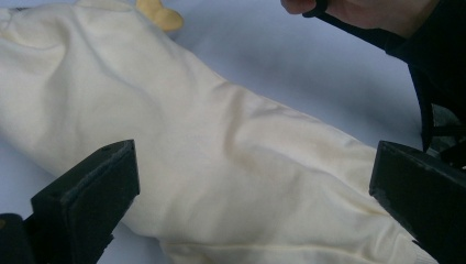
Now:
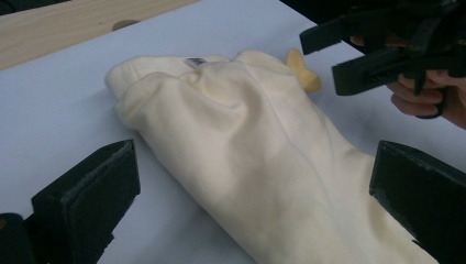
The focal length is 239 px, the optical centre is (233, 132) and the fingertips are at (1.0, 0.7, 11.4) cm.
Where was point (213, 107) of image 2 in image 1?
[24, 52]
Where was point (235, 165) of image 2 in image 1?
[49, 106]
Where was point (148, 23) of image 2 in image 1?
out of view
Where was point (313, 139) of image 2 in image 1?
[159, 73]
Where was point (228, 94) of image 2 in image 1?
[43, 36]
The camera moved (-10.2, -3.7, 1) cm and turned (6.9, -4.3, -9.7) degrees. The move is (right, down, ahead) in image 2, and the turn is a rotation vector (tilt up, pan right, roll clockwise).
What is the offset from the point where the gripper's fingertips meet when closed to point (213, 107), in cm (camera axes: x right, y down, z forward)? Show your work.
In image 1: (24, 52)
Lens distortion: small
Corrected for the turn = (24, 52) rotated by (-6.9, 4.3, 9.7) degrees = (73, 57)
Shift in x = 73 - 213 = -140 px
Pixels from centre = 73 - 233 = -160 px
Depth = (focal length * move right - pixels from centre * move ahead) / shift = (239 * (-10.2) - (-160) * 1) / (-140) = (-2437.8 - (-160)) / (-140) = -2277.8 / (-140) = 16.3 cm
Right of the camera = (x - centre x) * depth / focal length = (213 - 233) * 16.3 / 239 = -1.4 cm
Down from the camera = (y - centre y) * depth / focal length = (107 - 132) * 16.3 / 239 = -1.7 cm
From the fingertips = (right, down, depth) - fingertips = (-1.4, -1.7, 16.3) - (1.0, 0.7, 11.4) = (-2.4, -2.4, 4.9) cm
Between the fingers? no
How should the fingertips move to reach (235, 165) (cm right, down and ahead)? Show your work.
In image 1: (49, 106)
Lens distortion: small
Corrected for the turn = (49, 106) rotated by (-6.9, 4.3, 9.7) degrees = (82, 108)
Shift in x = 82 - 235 = -153 px
Pixels from centre = 82 - 233 = -151 px
Depth = (focal length * move right - pixels from centre * move ahead) / shift = (239 * (-10.2) - (-151) * 1) / (-153) = (-2437.8 - (-151)) / (-153) = -2286.8 / (-153) = 14.9 cm
Right of the camera = (x - centre x) * depth / focal length = (235 - 233) * 14.9 / 239 = 0.1 cm
Down from the camera = (y - centre y) * depth / focal length = (165 - 132) * 14.9 / 239 = 2.1 cm
From the fingertips = (right, down, depth) - fingertips = (0.1, 2.1, 14.9) - (1.0, 0.7, 11.4) = (-0.9, 1.4, 3.5) cm
Between the fingers? no
